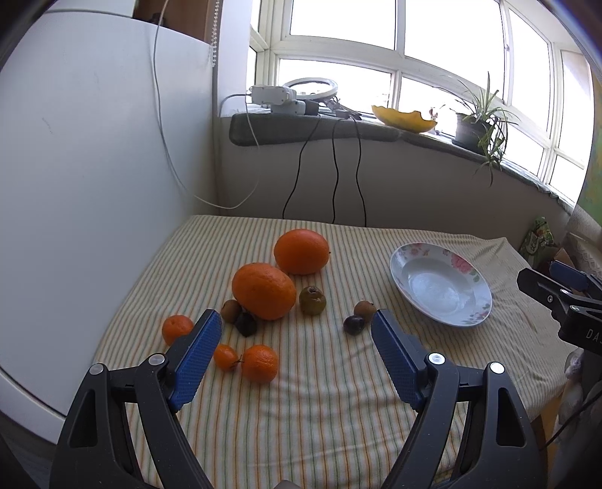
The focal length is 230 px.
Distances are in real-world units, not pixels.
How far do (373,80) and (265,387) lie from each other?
143.8cm

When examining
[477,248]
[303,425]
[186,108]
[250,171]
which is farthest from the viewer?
[250,171]

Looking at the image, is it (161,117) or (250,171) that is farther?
(250,171)

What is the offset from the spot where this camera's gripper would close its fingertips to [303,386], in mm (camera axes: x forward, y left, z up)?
(64, -6, -95)

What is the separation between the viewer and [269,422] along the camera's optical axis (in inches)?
6.40

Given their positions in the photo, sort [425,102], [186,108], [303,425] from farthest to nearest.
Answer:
[425,102] > [186,108] > [303,425]

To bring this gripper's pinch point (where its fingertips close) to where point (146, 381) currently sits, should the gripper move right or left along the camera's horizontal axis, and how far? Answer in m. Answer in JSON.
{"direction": "left", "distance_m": 0.049}

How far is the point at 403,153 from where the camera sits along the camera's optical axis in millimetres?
511

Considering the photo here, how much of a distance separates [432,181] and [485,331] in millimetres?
450

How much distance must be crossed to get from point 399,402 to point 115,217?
1.303ft

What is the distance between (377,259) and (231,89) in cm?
60.1

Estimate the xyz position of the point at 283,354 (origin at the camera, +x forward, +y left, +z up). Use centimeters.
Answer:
(22.6, 1.5, -10.9)

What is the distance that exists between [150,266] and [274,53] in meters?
1.235

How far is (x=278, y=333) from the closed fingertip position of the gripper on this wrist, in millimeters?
132

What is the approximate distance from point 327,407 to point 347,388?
1.09 inches

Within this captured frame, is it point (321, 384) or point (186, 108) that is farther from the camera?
point (186, 108)

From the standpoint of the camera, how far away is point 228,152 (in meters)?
0.539

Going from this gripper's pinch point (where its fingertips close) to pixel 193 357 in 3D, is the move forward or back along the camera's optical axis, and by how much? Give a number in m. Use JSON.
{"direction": "back", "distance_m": 0.055}

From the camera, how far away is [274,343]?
235mm

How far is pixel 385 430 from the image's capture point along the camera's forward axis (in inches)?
6.03

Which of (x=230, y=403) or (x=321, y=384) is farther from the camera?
(x=321, y=384)

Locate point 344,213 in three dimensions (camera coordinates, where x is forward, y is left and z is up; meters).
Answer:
(0.610, -0.127, 0.098)

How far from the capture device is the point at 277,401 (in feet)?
0.591

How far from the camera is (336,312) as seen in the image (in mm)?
280

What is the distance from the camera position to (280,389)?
0.190 m

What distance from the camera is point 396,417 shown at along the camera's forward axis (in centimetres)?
16.4

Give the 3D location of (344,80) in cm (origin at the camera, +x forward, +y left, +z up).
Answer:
(102.3, -26.4, 95.2)
